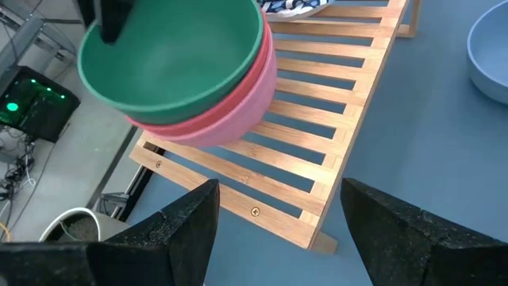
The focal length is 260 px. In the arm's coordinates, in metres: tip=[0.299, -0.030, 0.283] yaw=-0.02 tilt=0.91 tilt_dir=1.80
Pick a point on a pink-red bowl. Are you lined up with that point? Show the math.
Pink-red bowl: pixel (233, 125)
Spot straight below the gripper: (315, 239)
Error right in the image ≈ -0.048 m
Error up in the image ≈ 0.078 m
Image right, in the arm's axes = (cos(yaw), sin(yaw)) = (cos(-0.02), sin(-0.02)) = (1.000, -0.020)
Image up, in the arm's axes = (-sin(yaw), cos(yaw)) = (0.020, 1.000)
Move = error right × image right + error up × image up = -0.048 × (1.000, -0.020) + 0.078 × (0.020, 1.000) = (-0.046, 0.079) m
Goal = tip + move = (0.299, -0.030) + (-0.046, 0.079) = (0.253, 0.049) m
Distance to move = √((-0.046)² + 0.079²) = 0.091 m
Lined up (within 0.02 m)? 0.091 ≥ 0.02, so no
